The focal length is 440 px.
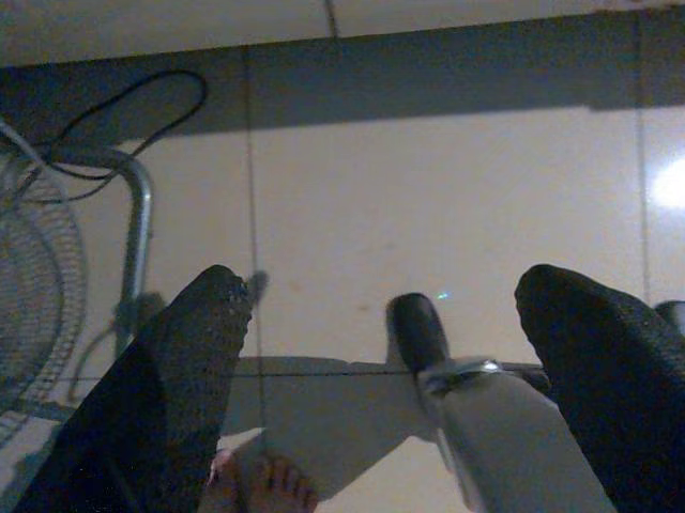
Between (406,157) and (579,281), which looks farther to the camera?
(406,157)

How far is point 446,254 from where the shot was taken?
0.624 m

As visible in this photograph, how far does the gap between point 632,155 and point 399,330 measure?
40.9 cm

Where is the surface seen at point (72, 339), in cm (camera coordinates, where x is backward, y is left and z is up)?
(-62.2, 39.8, -12.0)

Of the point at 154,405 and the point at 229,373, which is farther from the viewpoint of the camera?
the point at 229,373

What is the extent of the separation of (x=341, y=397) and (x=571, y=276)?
1.948ft

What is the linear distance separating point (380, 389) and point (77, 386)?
44.7cm

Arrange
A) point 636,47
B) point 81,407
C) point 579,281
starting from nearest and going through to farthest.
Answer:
point 81,407
point 579,281
point 636,47

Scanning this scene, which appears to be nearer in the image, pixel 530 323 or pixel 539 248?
pixel 530 323

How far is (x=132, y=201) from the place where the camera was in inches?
25.15

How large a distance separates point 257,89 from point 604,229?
21.31 inches

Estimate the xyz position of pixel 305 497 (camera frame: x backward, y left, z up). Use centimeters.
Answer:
(-62.1, 5.8, -34.9)

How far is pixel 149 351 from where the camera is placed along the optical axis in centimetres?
6.7

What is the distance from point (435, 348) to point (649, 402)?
1.835 feet

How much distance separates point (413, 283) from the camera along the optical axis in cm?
62.9

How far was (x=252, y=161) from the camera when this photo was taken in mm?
649

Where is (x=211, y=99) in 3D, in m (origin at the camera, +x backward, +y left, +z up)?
(-0.647, 0.203, 0.237)

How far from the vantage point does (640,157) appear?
23.49 inches

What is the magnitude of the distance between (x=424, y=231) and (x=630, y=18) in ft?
1.335

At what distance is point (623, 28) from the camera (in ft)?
1.941

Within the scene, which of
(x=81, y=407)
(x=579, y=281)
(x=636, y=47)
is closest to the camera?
(x=81, y=407)

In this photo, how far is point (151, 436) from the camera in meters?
0.060

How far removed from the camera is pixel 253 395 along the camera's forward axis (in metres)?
0.651
